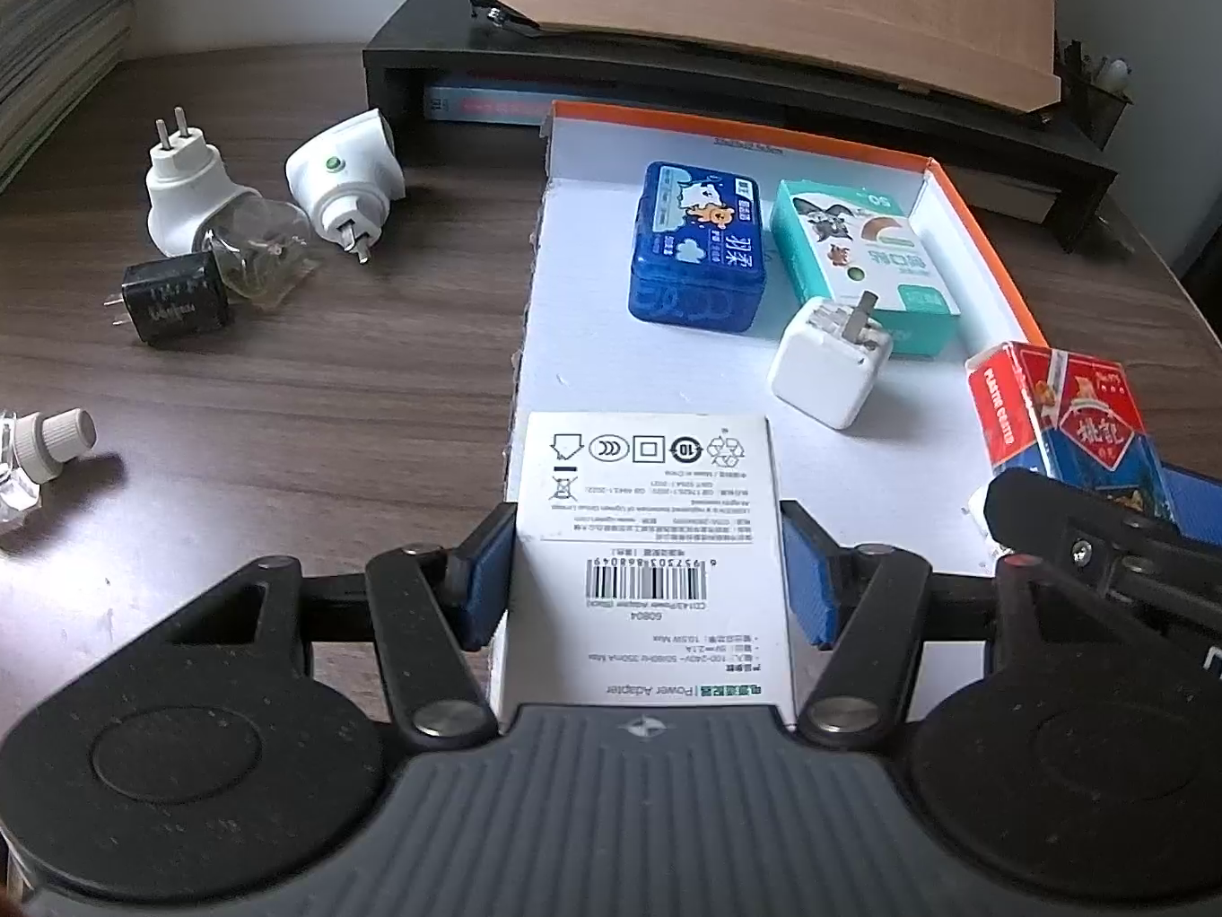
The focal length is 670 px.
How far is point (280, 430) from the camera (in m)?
0.24
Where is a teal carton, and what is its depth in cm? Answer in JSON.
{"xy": [844, 244], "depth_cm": 31.4}
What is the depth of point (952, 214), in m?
0.34
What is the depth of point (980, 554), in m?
0.24
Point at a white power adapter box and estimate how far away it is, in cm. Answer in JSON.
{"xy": [834, 349], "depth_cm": 25.0}
